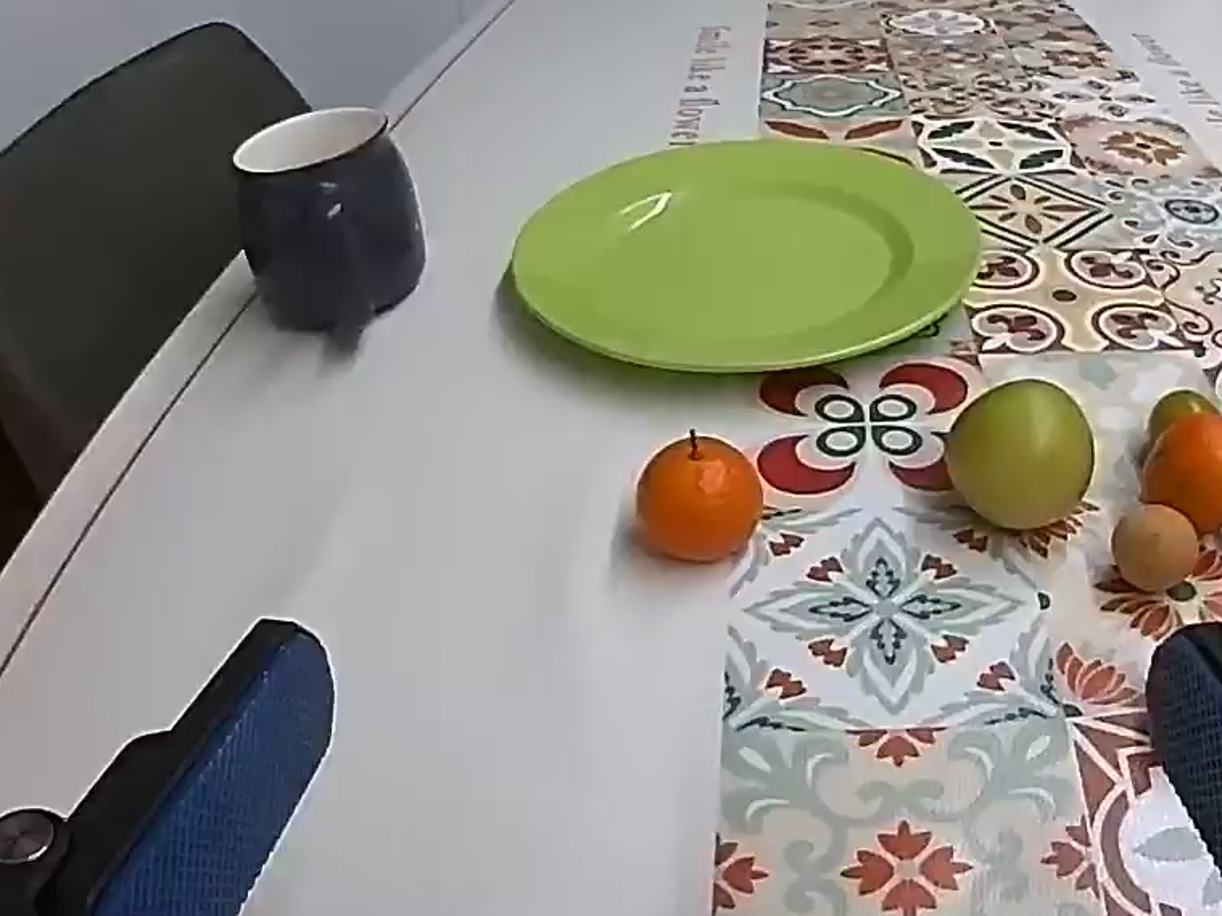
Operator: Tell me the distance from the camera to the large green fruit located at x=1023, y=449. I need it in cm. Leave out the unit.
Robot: 30.1
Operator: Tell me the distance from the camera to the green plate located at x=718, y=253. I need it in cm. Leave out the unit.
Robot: 48.1
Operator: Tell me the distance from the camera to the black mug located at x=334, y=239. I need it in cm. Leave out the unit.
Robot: 40.3
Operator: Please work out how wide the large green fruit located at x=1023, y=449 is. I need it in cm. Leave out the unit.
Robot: 4.9
